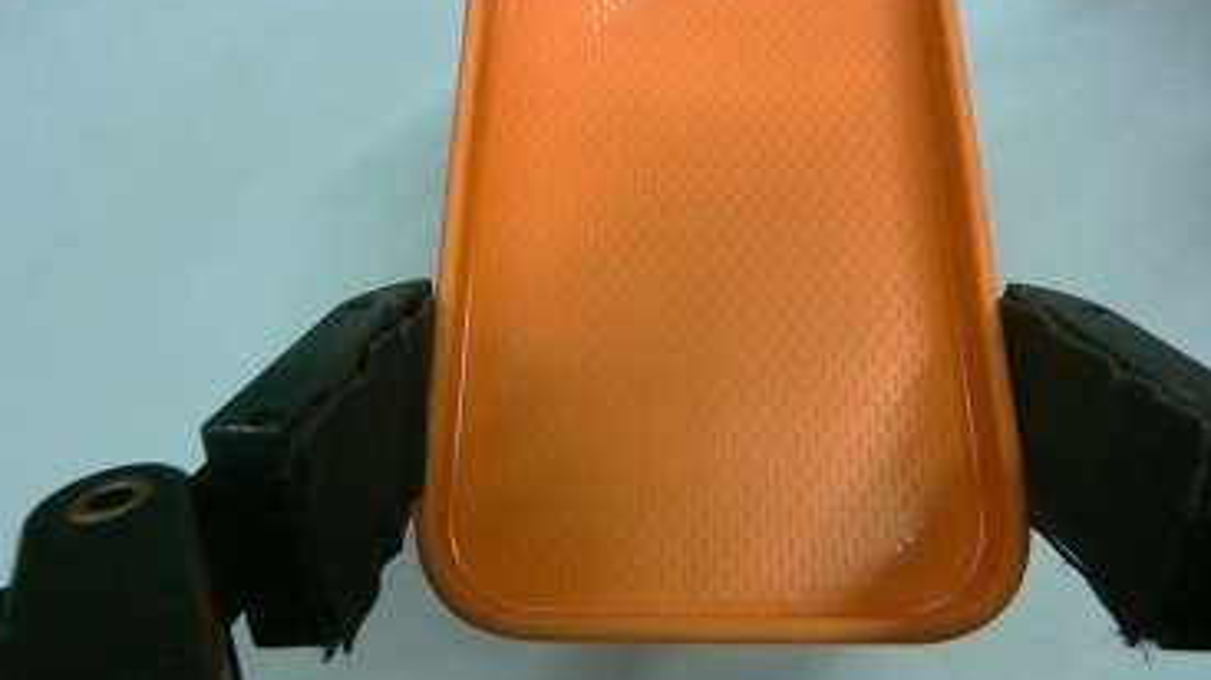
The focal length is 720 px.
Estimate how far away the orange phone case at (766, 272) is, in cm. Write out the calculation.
Real size: about 6.8 cm
Endpoints: (440, 272), (991, 272)
Size in the image = 991 - 440 = 551 px
Depth = focal length * real size / size in the image = 720 * 6.8 / 551 = 8.9 cm
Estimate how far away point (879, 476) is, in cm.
8.7
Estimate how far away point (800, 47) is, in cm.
10.5
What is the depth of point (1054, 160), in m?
0.212
